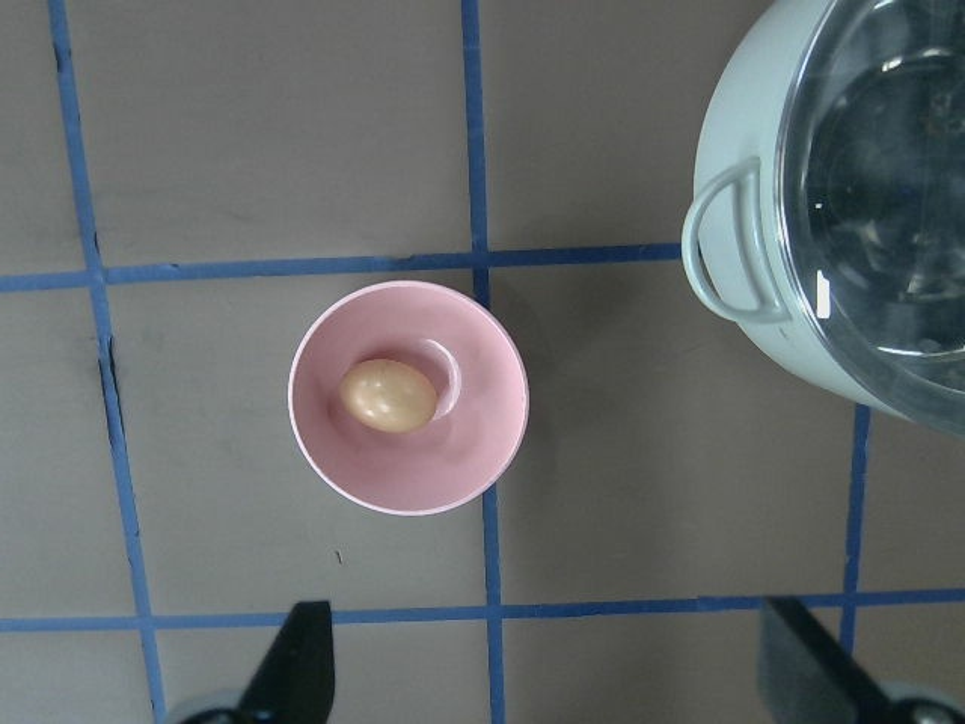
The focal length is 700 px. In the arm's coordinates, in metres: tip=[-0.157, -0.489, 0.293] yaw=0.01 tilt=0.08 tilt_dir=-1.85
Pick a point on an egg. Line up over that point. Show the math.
Egg: pixel (386, 392)
Where the gripper would land: (518, 393)
Gap right in the image ~ -0.076 m
Gap up in the image ~ -0.003 m
Image right, in the arm's axes = (cos(yaw), sin(yaw)) = (cos(0.01), sin(0.01)) = (1.000, 0.010)
Image up, in the arm's axes = (-sin(yaw), cos(yaw)) = (-0.010, 1.000)
Move = gap right * image right + gap up * image up = -0.076 * (1.000, 0.010) + (-0.003) * (-0.010, 1.000) = (-0.076, -0.004) m
Target = tip + move = (-0.157, -0.489) + (-0.076, -0.004) = (-0.233, -0.493) m
Distance to move = sqrt((-0.076)**2 + (-0.004)**2) = 0.076 m
Lined up to begin with (within 0.02 m)? 0.076 >= 0.02, so no
